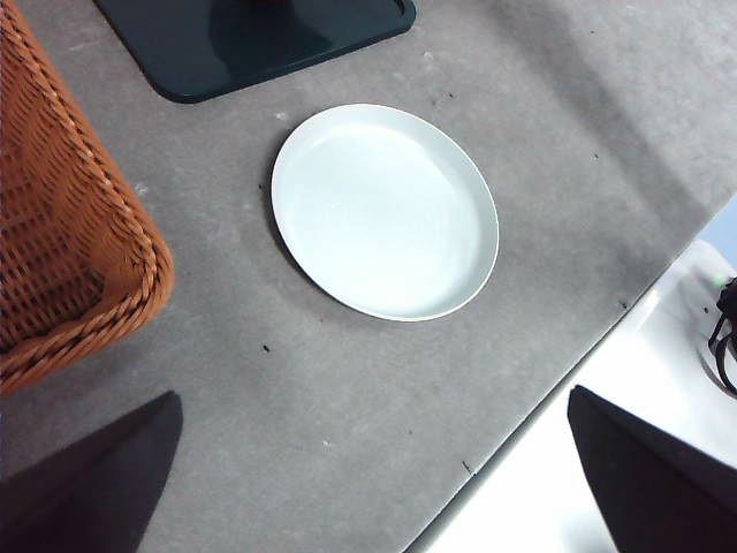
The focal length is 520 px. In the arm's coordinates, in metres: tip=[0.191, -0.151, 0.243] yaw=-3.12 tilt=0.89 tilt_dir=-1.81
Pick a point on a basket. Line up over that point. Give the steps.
Basket: pixel (58, 230)
Spot straight below the gripper: (268, 498)
Offset right in the picture ≈ -0.143 m
Offset up in the picture ≈ 0.145 m
Picture right, in the arm's axes = (cos(yaw), sin(yaw)) = (cos(-3.12), sin(-3.12)) = (-1.000, -0.022)
Picture up, in the arm's axes = (-sin(yaw), cos(yaw)) = (0.022, -1.000)
Move = offset right × picture right + offset up × picture up = -0.143 × (-1.000, -0.022) + 0.145 × (0.022, -1.000) = (0.146, -0.142) m
New position = tip + move = (0.191, -0.151) + (0.146, -0.142) = (0.337, -0.293) m
Length of the move = √(0.146² + (-0.142)²) = 0.204 m
Lined up already (within 0.02 m)? 0.204 ≥ 0.02, so no
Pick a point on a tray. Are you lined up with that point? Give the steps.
Tray: pixel (232, 47)
Spot straight below the gripper: (268, 498)
Offset right in the picture ≈ -0.063 m
Offset up in the picture ≈ 0.329 m
Picture right, in the arm's axes = (cos(yaw), sin(yaw)) = (cos(-3.12), sin(-3.12)) = (-1.000, -0.022)
Picture up, in the arm's axes = (-sin(yaw), cos(yaw)) = (0.022, -1.000)
Move = offset right × picture right + offset up × picture up = -0.063 × (-1.000, -0.022) + 0.329 × (0.022, -1.000) = (0.070, -0.328) m
New position = tip + move = (0.191, -0.151) + (0.070, -0.328) = (0.261, -0.479) m
Length of the move = √(0.070² + (-0.328)²) = 0.335 m
Lined up (within 0.02 m)? 0.335 ≥ 0.02, so no
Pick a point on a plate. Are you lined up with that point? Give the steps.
Plate: pixel (380, 207)
Spot straight below the gripper: (268, 498)
Offset right in the picture ≈ 0.067 m
Offset up in the picture ≈ 0.215 m
Picture right, in the arm's axes = (cos(yaw), sin(yaw)) = (cos(-3.12), sin(-3.12)) = (-1.000, -0.022)
Picture up, in the arm's axes = (-sin(yaw), cos(yaw)) = (0.022, -1.000)
Move = offset right × picture right + offset up × picture up = 0.067 × (-1.000, -0.022) + 0.215 × (0.022, -1.000) = (-0.062, -0.216) m
New position = tip + move = (0.191, -0.151) + (-0.062, -0.216) = (0.129, -0.367) m
Length of the move = √((-0.062)² + (-0.216)²) = 0.225 m
Lined up (within 0.02 m)? 0.225 ≥ 0.02, so no
